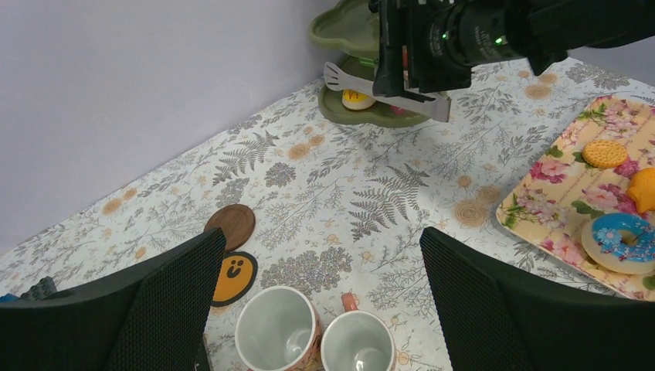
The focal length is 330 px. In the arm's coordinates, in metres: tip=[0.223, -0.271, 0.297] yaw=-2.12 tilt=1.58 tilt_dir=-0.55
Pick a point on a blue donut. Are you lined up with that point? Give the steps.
Blue donut: pixel (617, 222)
Spot straight below the gripper: (384, 370)
Offset right in the picture ≈ 0.273 m
Offset up in the picture ≈ 0.125 m
Picture right, in the arm's axes = (cos(yaw), sin(yaw)) = (cos(-2.12), sin(-2.12)) = (-0.522, -0.853)
Picture up, in the arm's axes = (-sin(yaw), cos(yaw)) = (0.853, -0.522)
Move = offset right × picture right + offset up × picture up = 0.273 × (-0.522, -0.853) + 0.125 × (0.853, -0.522) = (-0.036, -0.298) m
Goal = tip + move = (0.223, -0.271) + (-0.036, -0.298) = (0.187, -0.569) m
Length of the move = √((-0.036)² + (-0.298)²) = 0.300 m
Lined up (within 0.02 m)? 0.300 ≥ 0.02, so no
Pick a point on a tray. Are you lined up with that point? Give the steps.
Tray: pixel (547, 210)
Spot straight below the gripper: (384, 370)
Offset right in the picture ≈ 0.227 m
Offset up in the picture ≈ 0.172 m
Picture right, in the arm's axes = (cos(yaw), sin(yaw)) = (cos(-2.12), sin(-2.12)) = (-0.522, -0.853)
Picture up, in the arm's axes = (-sin(yaw), cos(yaw)) = (0.853, -0.522)
Move = offset right × picture right + offset up × picture up = 0.227 × (-0.522, -0.853) + 0.172 × (0.853, -0.522) = (0.028, -0.283) m
Goal = tip + move = (0.223, -0.271) + (0.028, -0.283) = (0.251, -0.554) m
Length of the move = √(0.028² + (-0.283)²) = 0.284 m
Lined up (within 0.02 m)? 0.284 ≥ 0.02, so no
